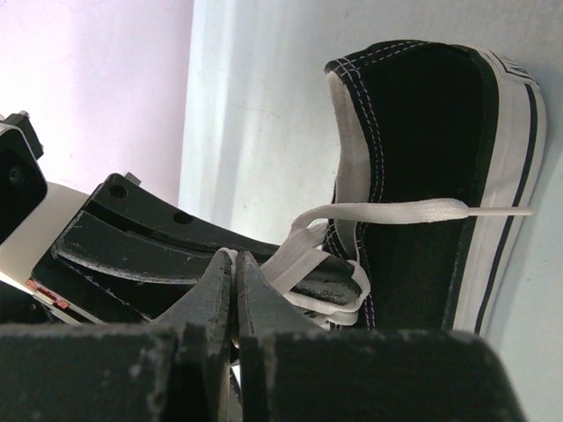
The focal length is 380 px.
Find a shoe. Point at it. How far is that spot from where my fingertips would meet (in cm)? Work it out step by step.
Where the fingertips would meet: pixel (233, 257), depth ≈ 14.9 cm
Shoe: pixel (438, 103), depth ≈ 13.6 cm
Ahead = object depth - fingertip depth = 13.6 - 14.9 = -1.3 cm
Right of the fingertips ≈ 7.4 cm
Down from the fingertips ≈ -5.7 cm
Straight-line distance = √(ahead² + right² + down²) = √((-1.3)² + 7.4² + (-5.7)²) = 9.4 cm
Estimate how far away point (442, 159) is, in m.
0.139
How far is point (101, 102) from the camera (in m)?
0.681
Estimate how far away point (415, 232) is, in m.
0.148
